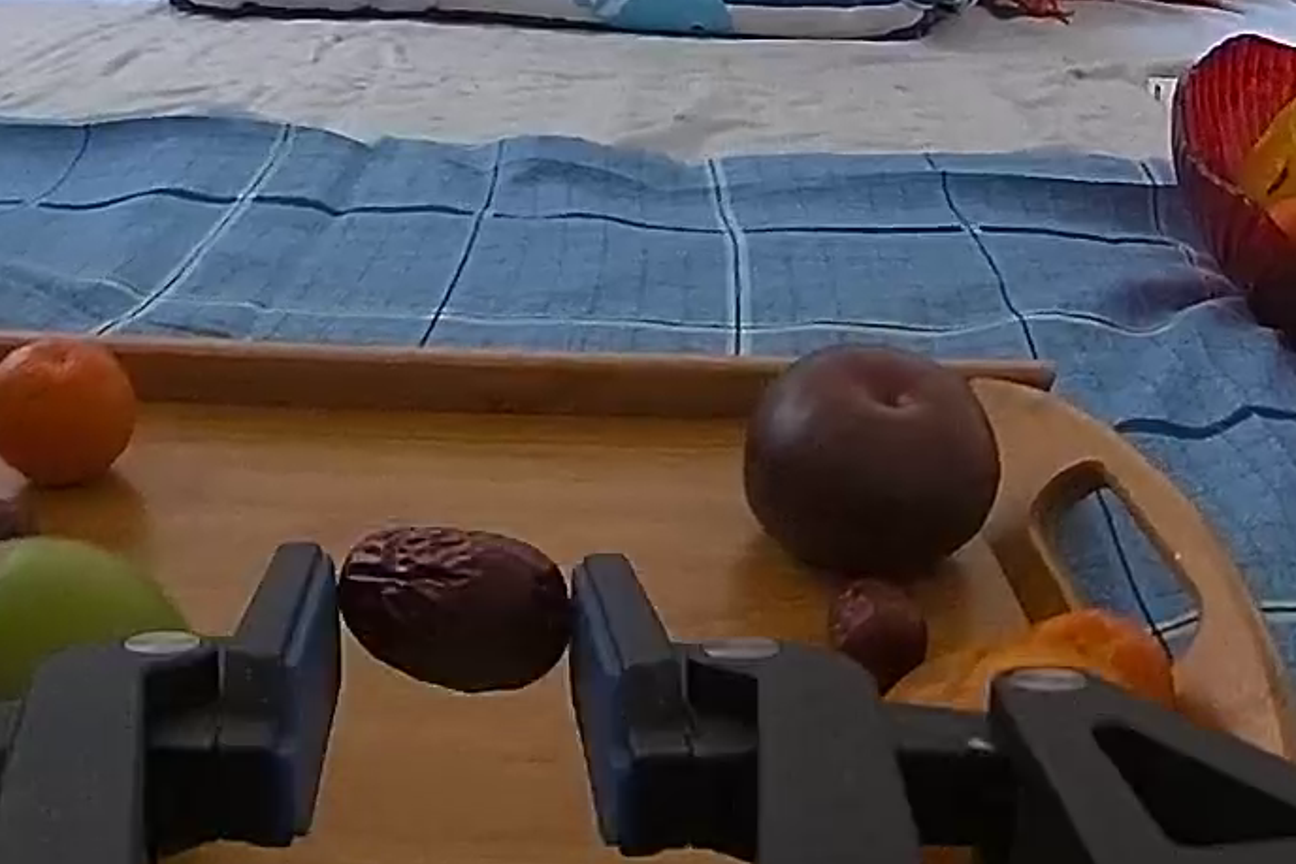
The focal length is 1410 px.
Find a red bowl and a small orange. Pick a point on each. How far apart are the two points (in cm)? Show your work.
Red bowl: at (1240, 80), depth ≈ 57.7 cm
Small orange: at (57, 403), depth ≈ 36.0 cm
Offset in the image plane ≈ 48.3 cm
Depth offset = 57.7 - 36.0 = 21.7 cm
Distance = √(offset in the image plane² + depth offset²) = √(48.3² + 21.7²) = 53.0 cm
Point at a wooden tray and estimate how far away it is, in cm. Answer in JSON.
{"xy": [454, 829], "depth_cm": 24.7}
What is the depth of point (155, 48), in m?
1.10
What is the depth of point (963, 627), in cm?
30.4
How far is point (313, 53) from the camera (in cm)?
107.0
